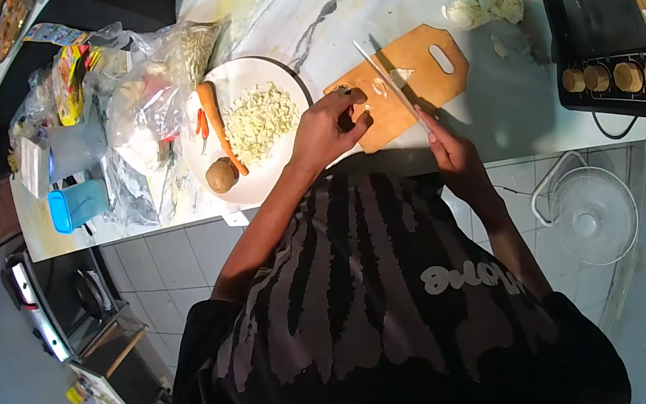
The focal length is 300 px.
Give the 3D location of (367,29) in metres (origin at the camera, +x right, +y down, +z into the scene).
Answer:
(0.063, -0.291, 0.431)

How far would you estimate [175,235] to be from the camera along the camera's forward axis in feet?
5.881

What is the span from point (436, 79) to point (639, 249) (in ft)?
6.790

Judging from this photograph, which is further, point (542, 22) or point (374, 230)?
point (542, 22)

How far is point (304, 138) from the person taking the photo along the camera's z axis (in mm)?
427

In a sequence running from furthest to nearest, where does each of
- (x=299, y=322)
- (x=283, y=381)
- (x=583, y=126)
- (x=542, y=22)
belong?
1. (x=583, y=126)
2. (x=542, y=22)
3. (x=299, y=322)
4. (x=283, y=381)

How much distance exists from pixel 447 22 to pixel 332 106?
25.7 cm

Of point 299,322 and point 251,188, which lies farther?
point 251,188

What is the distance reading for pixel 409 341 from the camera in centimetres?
17.7

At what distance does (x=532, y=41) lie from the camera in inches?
14.94

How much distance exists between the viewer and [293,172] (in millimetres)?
440

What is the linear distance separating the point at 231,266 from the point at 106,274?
2373mm

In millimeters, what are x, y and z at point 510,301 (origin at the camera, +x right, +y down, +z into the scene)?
(144, 79, 186)

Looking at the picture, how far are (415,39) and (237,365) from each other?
0.492 meters

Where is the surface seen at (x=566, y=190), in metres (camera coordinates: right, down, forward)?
(1.210, -0.069, 1.109)

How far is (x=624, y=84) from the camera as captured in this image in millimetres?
201

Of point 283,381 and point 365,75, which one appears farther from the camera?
point 365,75

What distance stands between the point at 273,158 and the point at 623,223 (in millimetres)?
1385

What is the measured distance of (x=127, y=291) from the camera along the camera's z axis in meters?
1.952

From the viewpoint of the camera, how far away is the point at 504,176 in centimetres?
133.4

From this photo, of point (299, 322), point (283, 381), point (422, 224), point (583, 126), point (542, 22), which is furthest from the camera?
point (583, 126)

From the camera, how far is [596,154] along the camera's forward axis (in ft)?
3.851

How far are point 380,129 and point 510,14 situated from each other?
0.326 metres
